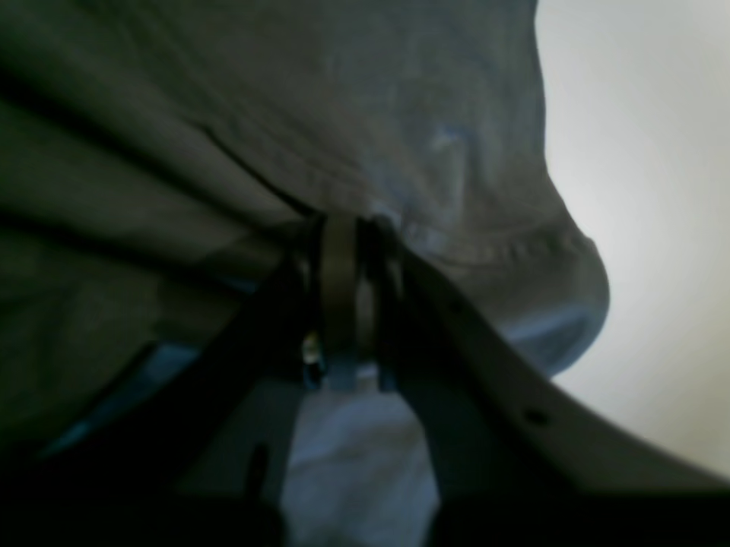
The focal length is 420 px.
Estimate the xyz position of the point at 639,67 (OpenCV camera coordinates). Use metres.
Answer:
(0.101, -0.076, 0.154)

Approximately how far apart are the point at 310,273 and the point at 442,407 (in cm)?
3.9

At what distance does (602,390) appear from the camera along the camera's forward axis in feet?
0.606

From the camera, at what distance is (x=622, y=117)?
0.155 meters

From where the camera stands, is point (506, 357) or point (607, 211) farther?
point (607, 211)

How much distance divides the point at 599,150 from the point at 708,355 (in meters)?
0.156

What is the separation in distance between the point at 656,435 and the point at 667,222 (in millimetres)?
114

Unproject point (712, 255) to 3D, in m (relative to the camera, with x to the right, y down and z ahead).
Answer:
(0.173, -0.009, 0.211)

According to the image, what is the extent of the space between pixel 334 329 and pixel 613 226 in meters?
0.129

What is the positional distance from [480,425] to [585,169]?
0.123 metres

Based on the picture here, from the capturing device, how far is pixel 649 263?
182 mm

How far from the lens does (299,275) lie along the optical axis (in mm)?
90

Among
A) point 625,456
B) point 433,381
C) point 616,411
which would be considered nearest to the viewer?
point 625,456

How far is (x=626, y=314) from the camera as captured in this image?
0.183 m

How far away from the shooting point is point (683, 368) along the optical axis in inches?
8.61

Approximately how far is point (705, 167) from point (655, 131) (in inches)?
1.85

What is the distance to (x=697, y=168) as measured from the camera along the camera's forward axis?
187mm

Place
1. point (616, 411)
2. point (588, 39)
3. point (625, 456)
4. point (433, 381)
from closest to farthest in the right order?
point (625, 456), point (433, 381), point (588, 39), point (616, 411)

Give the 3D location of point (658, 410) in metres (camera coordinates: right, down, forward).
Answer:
(0.149, 0.070, 0.214)

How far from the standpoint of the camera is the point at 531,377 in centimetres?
6.5

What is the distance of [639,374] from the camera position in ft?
0.648

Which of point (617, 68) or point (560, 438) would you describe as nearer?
point (560, 438)

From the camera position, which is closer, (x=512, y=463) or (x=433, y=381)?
(x=512, y=463)
